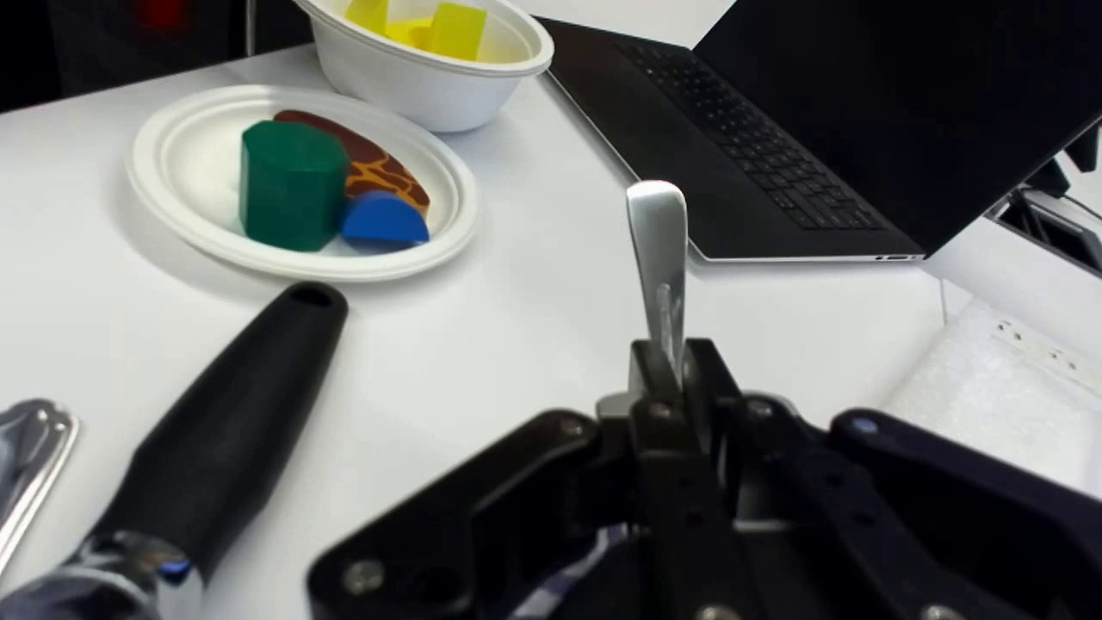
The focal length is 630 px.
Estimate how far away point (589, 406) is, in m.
0.26
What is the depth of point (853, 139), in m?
0.55
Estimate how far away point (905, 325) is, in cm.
41.3
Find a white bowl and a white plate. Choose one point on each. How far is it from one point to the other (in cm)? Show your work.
White bowl: pixel (445, 91), depth ~ 34.0 cm
White plate: pixel (185, 153), depth ~ 28.1 cm
Gap across the image ~ 11.6 cm
Depth gap = 34.0 - 28.1 = 5.9 cm
Total distance = sqrt(gap across the image**2 + depth gap**2) = sqrt(11.6**2 + 5.9**2) = 13.0 cm
